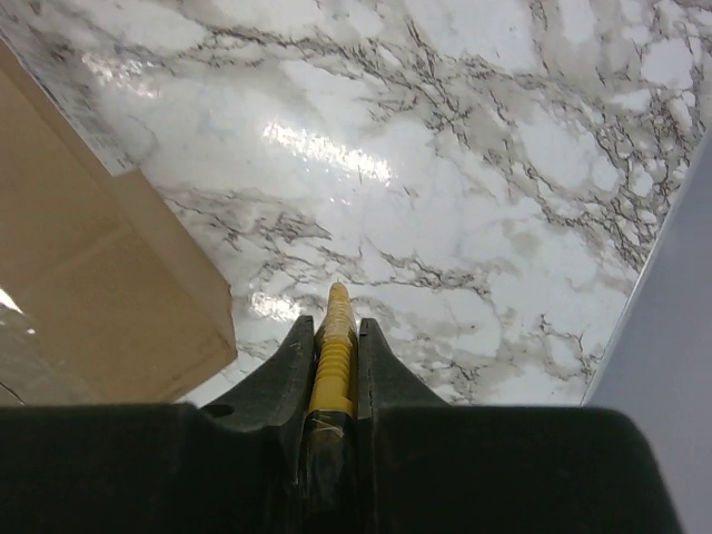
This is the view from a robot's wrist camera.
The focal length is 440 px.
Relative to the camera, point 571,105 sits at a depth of 34.0 cm.
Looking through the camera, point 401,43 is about 29.1 cm away.
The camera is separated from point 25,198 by 16.2 cm.
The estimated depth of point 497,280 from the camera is 35.9 cm.
